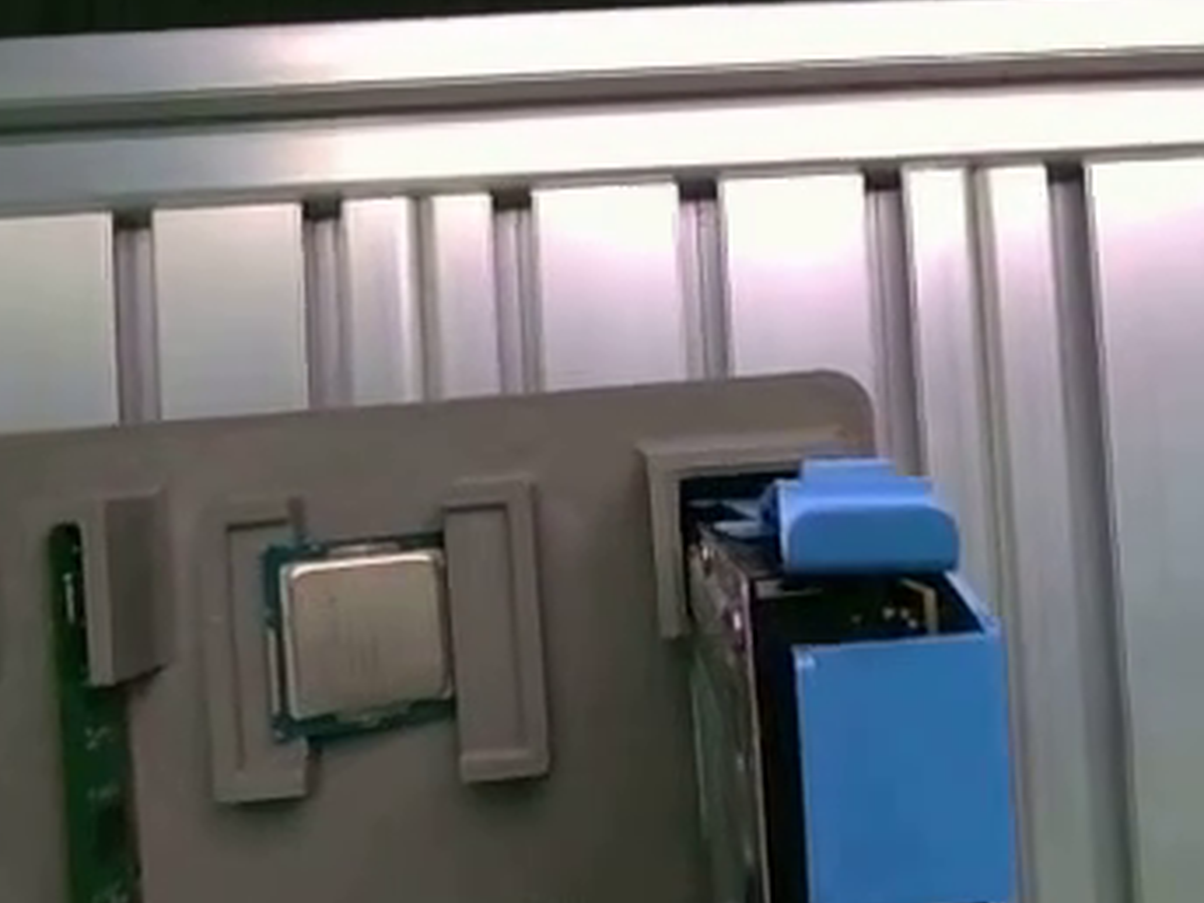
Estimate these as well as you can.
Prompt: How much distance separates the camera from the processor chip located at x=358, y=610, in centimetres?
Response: 26.7 cm.

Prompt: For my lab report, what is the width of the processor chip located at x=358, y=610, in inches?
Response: Roughly 1.3 in.

